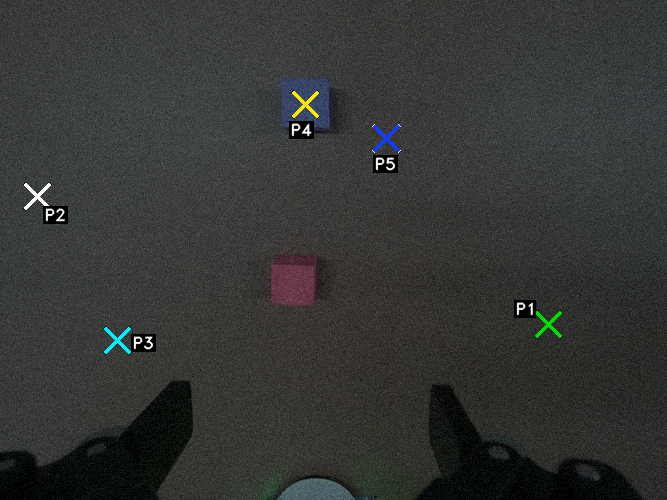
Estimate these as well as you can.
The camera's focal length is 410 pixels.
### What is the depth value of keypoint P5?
57.7 cm

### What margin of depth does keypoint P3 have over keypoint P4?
13.5 cm

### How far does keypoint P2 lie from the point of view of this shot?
59.4 cm

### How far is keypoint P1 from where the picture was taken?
64.1 cm

